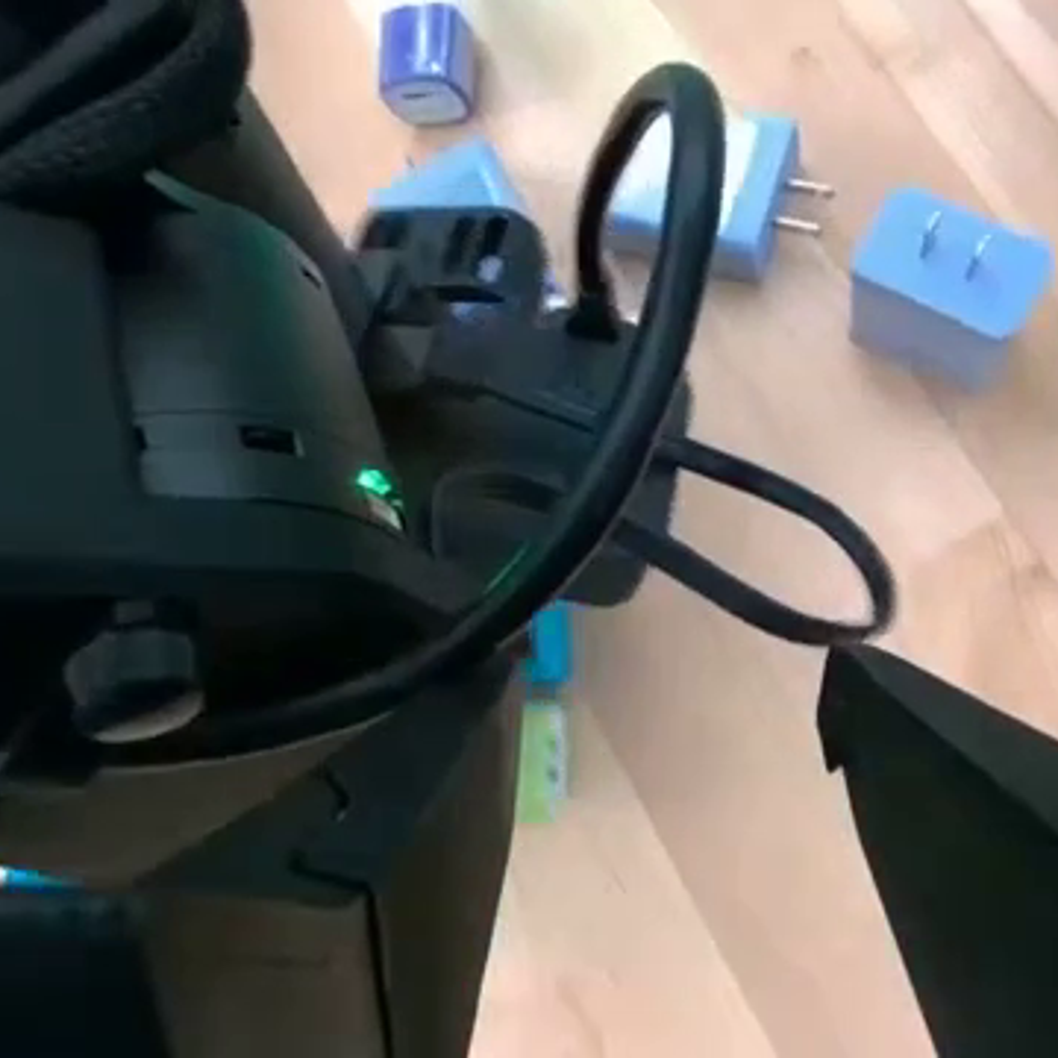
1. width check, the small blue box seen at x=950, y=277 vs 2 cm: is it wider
Yes
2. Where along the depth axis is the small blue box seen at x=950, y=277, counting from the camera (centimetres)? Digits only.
24.7
